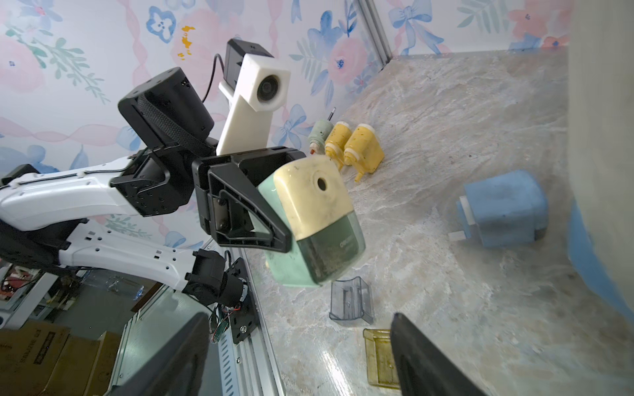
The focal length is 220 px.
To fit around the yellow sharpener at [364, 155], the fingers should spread 84 mm.
